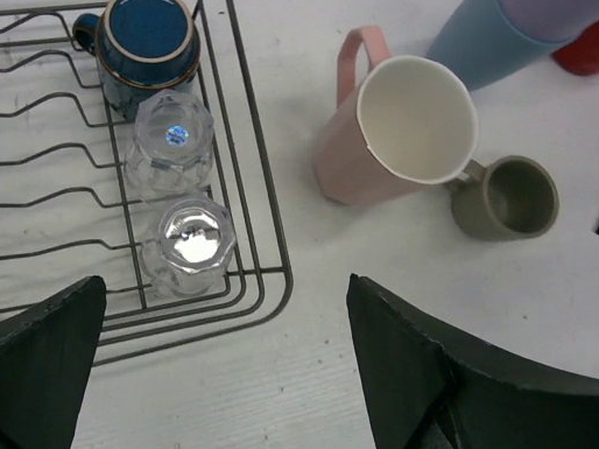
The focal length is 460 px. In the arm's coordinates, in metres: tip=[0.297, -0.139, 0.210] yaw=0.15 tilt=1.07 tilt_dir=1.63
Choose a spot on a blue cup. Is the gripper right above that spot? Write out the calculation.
Blue cup: at (145, 46)
Going straight down, the gripper lands at: (188, 323)
Gap right in the image ≈ -0.035 m
Gap up in the image ≈ 0.153 m
Image right, in the arm's axes = (cos(yaw), sin(yaw)) = (cos(0.15), sin(0.15)) = (0.989, 0.149)
Image up, in the arm's axes = (-sin(yaw), cos(yaw)) = (-0.149, 0.989)
Move = gap right * image right + gap up * image up = -0.035 * (0.989, 0.149) + 0.153 * (-0.149, 0.989) = (-0.057, 0.146) m
Target = tip + move = (0.297, -0.139) + (-0.057, 0.146) = (0.240, 0.007) m
Length of the move = sqrt((-0.057)^2 + 0.146^2) = 0.157 m
Lined up (within 0.02 m)? 0.157 >= 0.02, so no
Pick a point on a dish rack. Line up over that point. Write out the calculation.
Dish rack: at (0, 203)
Going straight down, the gripper lands at: (188, 323)
Gap right in the image ≈ -0.139 m
Gap up in the image ≈ 0.085 m
Image right, in the arm's axes = (cos(yaw), sin(yaw)) = (cos(0.15), sin(0.15)) = (0.989, 0.149)
Image up, in the arm's axes = (-sin(yaw), cos(yaw)) = (-0.149, 0.989)
Move = gap right * image right + gap up * image up = -0.139 * (0.989, 0.149) + 0.085 * (-0.149, 0.989) = (-0.150, 0.063) m
Target = tip + move = (0.297, -0.139) + (-0.150, 0.063) = (0.147, -0.076) m
Length of the move = sqrt((-0.150)^2 + 0.063^2) = 0.163 m
Lined up to begin with (within 0.02 m)? 0.163 >= 0.02, so no
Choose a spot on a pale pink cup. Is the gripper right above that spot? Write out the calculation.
Pale pink cup: at (399, 137)
Going straight down, the gripper lands at: (188, 323)
Gap right in the image ≈ 0.142 m
Gap up in the image ≈ 0.128 m
Image right, in the arm's axes = (cos(yaw), sin(yaw)) = (cos(0.15), sin(0.15)) = (0.989, 0.149)
Image up, in the arm's axes = (-sin(yaw), cos(yaw)) = (-0.149, 0.989)
Move = gap right * image right + gap up * image up = 0.142 * (0.989, 0.149) + 0.128 * (-0.149, 0.989) = (0.121, 0.148) m
Target = tip + move = (0.297, -0.139) + (0.121, 0.148) = (0.418, 0.009) m
Length of the move = sqrt(0.121^2 + 0.148^2) = 0.191 m
Lined up (within 0.02 m)? 0.191 >= 0.02, so no
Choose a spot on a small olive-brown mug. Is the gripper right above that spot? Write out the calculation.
Small olive-brown mug: at (505, 201)
Going straight down, the gripper lands at: (188, 323)
Gap right in the image ≈ 0.269 m
Gap up in the image ≈ 0.103 m
Image right, in the arm's axes = (cos(yaw), sin(yaw)) = (cos(0.15), sin(0.15)) = (0.989, 0.149)
Image up, in the arm's axes = (-sin(yaw), cos(yaw)) = (-0.149, 0.989)
Move = gap right * image right + gap up * image up = 0.269 * (0.989, 0.149) + 0.103 * (-0.149, 0.989) = (0.251, 0.142) m
Target = tip + move = (0.297, -0.139) + (0.251, 0.142) = (0.548, 0.003) m
Length of the move = sqrt(0.251^2 + 0.142^2) = 0.288 m
Lined up (within 0.02 m)? 0.288 >= 0.02, so no
